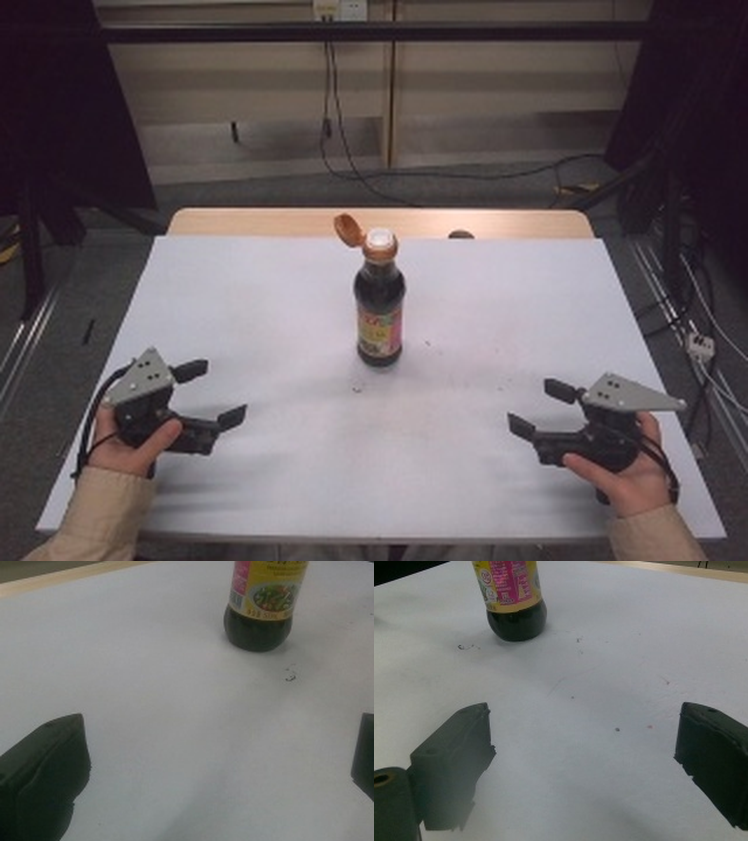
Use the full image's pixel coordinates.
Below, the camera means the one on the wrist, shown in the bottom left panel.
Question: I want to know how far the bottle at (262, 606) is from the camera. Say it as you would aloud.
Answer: Twenty-five centimetres.

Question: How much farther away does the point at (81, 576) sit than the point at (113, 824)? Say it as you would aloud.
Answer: Thirty centimetres.

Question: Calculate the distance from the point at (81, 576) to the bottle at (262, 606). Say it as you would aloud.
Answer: Thirty-two centimetres.

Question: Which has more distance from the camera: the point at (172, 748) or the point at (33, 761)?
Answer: The point at (172, 748).

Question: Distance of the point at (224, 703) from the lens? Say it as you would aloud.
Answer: Twenty-three centimetres.

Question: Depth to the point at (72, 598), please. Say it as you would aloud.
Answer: Thirty-five centimetres.

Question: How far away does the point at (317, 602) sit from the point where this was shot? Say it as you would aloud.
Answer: Thirty-eight centimetres.

